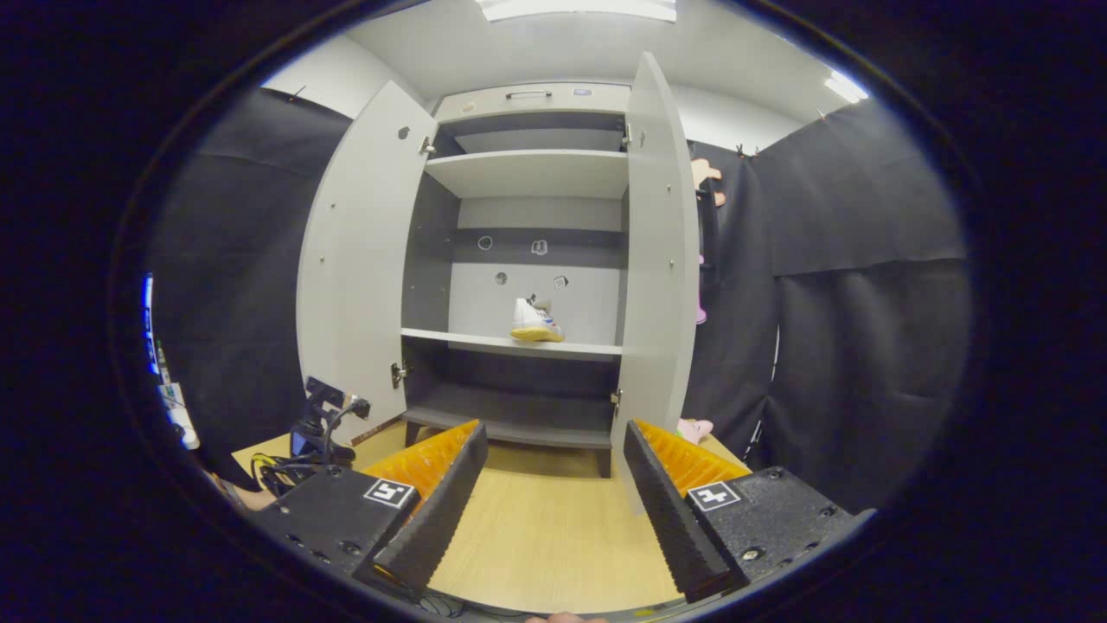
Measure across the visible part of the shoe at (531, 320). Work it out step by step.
Physical size ≈ 7.8 cm
Edges: (514, 318), (555, 324)
Size in pixels = √((555 − 514)² + (324 − 318)²) = 41 px
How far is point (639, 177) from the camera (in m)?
0.401
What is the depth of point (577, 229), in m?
0.739
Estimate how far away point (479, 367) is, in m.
0.756
